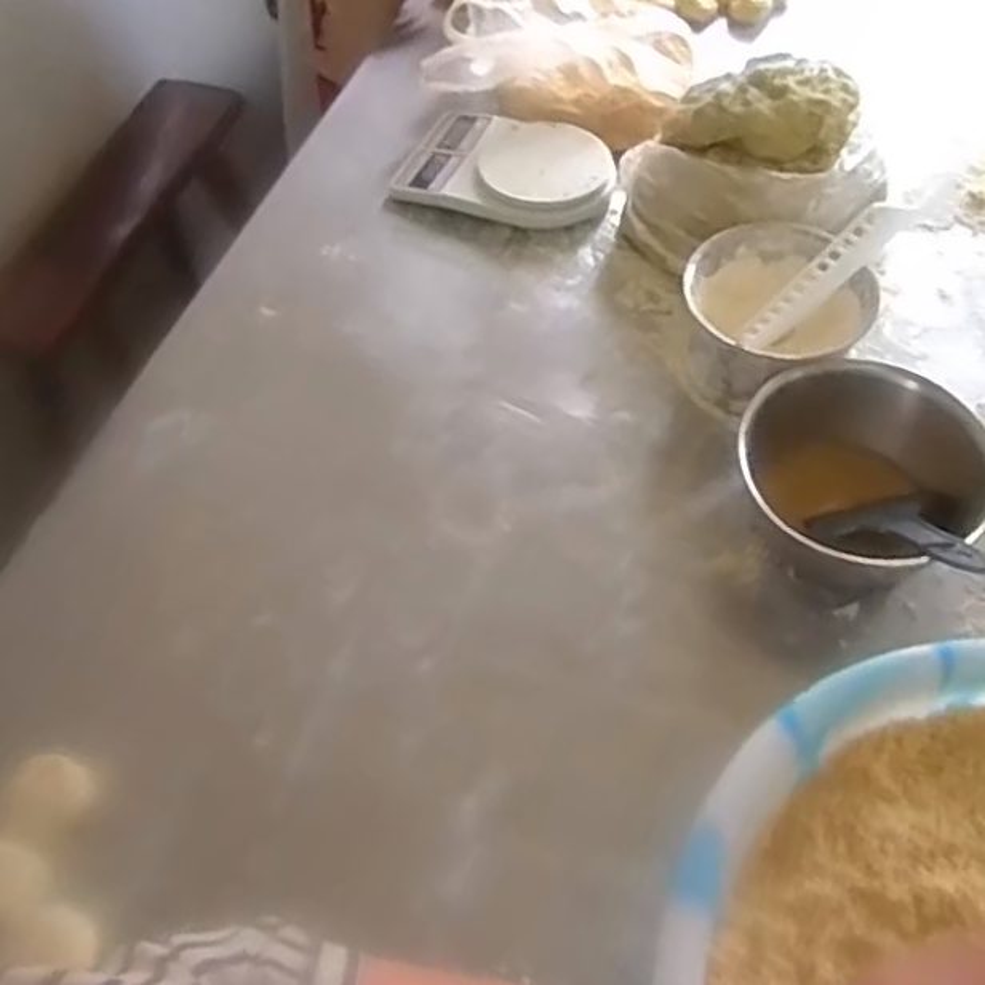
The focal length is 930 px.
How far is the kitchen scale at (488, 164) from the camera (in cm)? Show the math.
Endpoints: (405, 159), (615, 187)
Real size ≈ 21.9 cm
Apparent size = √((615 - 405)² + (187 - 159)²) = 212 px
Depth = focal length · real size / apparent size = 930 · 21.9 / 212 = 96.1 cm
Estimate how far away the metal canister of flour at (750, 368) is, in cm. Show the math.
Endpoints: (683, 301), (880, 301)
Real size ≈ 16.7 cm
Apparent size = 880 - 683 = 197 px
Depth = focal length · real size / apparent size = 930 · 16.7 / 197 = 78.8 cm
